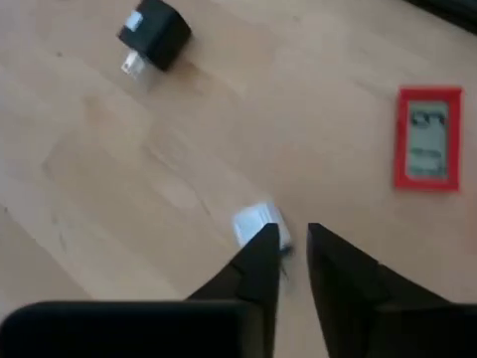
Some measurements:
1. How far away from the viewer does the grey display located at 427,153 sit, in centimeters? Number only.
18.6
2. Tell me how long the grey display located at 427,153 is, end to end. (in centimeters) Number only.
4.5
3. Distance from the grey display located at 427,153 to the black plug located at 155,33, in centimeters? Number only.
18.9
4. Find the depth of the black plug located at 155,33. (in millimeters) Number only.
216
